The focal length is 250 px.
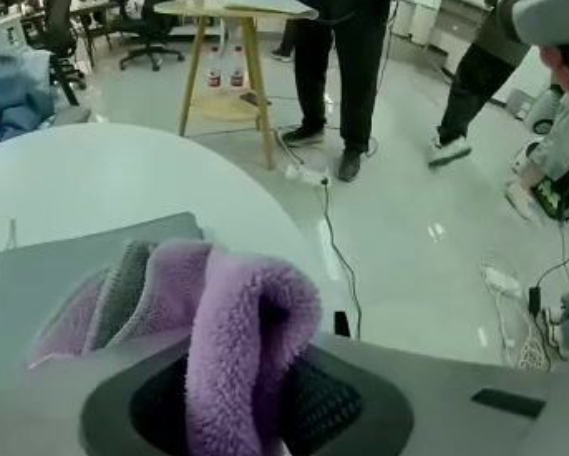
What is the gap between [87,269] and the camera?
0.385 feet

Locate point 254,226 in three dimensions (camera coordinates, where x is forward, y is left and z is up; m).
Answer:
(0.180, 0.021, 0.001)

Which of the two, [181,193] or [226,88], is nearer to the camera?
[181,193]

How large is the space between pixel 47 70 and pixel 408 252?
1.620 m

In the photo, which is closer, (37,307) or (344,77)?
(37,307)

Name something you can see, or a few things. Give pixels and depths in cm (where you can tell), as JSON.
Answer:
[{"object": "notebook", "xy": [47, 274], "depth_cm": 10.8}, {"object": "cloth", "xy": [231, 310]}]

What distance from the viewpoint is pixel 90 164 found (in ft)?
0.599

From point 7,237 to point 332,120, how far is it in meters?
1.778

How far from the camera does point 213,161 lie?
213mm

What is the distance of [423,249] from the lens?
116.2 centimetres

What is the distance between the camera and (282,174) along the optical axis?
1257mm

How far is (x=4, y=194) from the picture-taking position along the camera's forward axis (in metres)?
0.140

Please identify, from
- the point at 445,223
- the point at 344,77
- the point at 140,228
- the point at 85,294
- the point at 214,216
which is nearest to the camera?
the point at 85,294

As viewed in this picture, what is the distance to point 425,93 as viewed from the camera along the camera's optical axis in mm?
2462

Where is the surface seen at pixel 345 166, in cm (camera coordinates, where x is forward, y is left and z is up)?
(127.8, -32.2, 31.2)

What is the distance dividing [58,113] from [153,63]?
6.025 feet

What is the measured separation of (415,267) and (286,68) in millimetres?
2121

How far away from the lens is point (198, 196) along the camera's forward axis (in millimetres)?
186
